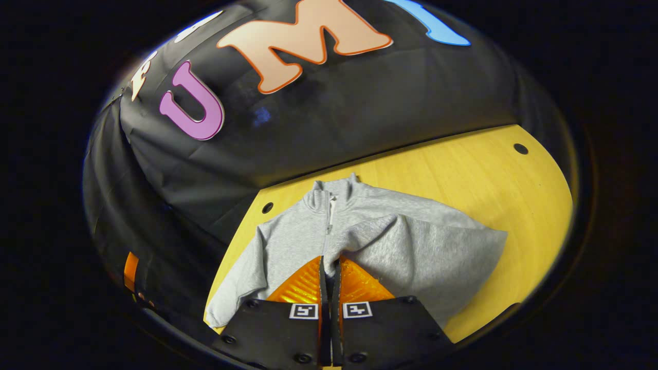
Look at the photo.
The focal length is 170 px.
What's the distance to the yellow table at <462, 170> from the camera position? around 30.1cm
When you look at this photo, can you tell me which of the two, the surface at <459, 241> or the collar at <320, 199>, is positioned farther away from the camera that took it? the collar at <320, 199>
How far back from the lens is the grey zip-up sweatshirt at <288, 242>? around 38.8cm
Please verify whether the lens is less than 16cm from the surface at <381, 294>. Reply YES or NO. YES
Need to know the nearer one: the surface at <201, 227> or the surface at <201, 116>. the surface at <201, 116>
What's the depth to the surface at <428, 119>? around 35.2cm
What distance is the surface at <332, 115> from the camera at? around 38.7cm
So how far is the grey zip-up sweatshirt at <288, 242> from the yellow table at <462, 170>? around 47.7cm
